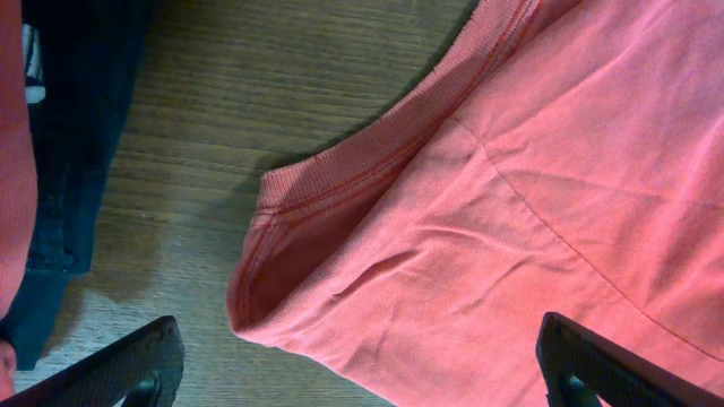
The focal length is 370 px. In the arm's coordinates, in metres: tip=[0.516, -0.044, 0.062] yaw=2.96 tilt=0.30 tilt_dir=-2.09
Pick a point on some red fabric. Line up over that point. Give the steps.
Red fabric: pixel (18, 192)
Spot straight below the gripper: (345, 260)
Offset right in the image ≈ -0.094 m
Offset up in the image ≈ 0.035 m
Image right, in the arm's axes = (cos(yaw), sin(yaw)) = (cos(2.96), sin(2.96)) = (-0.984, 0.181)
Image up, in the arm's axes = (-sin(yaw), cos(yaw)) = (-0.181, -0.984)
Move = offset right × image right + offset up × image up = -0.094 × (-0.984, 0.181) + 0.035 × (-0.181, -0.984) = (0.086, -0.051) m
New position = tip + move = (0.516, -0.044) + (0.086, -0.051) = (0.602, -0.095) m
Length of the move = √(0.086² + (-0.051)²) = 0.100 m
Lined up before the move (within 0.02 m)? 0.100 ≥ 0.02, so no
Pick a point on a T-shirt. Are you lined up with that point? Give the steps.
T-shirt: pixel (518, 202)
Spot straight below the gripper: (345, 260)
Offset right in the image ≈ 0.078 m
Offset up in the image ≈ 0.023 m
Image right, in the arm's axes = (cos(yaw), sin(yaw)) = (cos(2.96), sin(2.96)) = (-0.984, 0.181)
Image up, in the arm's axes = (-sin(yaw), cos(yaw)) = (-0.181, -0.984)
Move = offset right × image right + offset up × image up = 0.078 × (-0.984, 0.181) + 0.023 × (-0.181, -0.984) = (-0.081, -0.009) m
New position = tip + move = (0.516, -0.044) + (-0.081, -0.009) = (0.435, -0.053) m
Length of the move = √((-0.081)² + (-0.009)²) = 0.081 m
Lined up (within 0.02 m)? 0.081 ≥ 0.02, so no
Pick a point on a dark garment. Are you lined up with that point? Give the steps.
Dark garment: pixel (92, 29)
Spot straight below the gripper: (345, 260)
Offset right in the image ≈ -0.079 m
Offset up in the image ≈ 0.083 m
Image right, in the arm's axes = (cos(yaw), sin(yaw)) = (cos(2.96), sin(2.96)) = (-0.984, 0.181)
Image up, in the arm's axes = (-sin(yaw), cos(yaw)) = (-0.181, -0.984)
Move = offset right × image right + offset up × image up = -0.079 × (-0.984, 0.181) + 0.083 × (-0.181, -0.984) = (0.063, -0.096) m
New position = tip + move = (0.516, -0.044) + (0.063, -0.096) = (0.579, -0.140) m
Length of the move = √(0.063² + (-0.096)²) = 0.115 m
Lined up (within 0.02 m)? 0.115 ≥ 0.02, so no
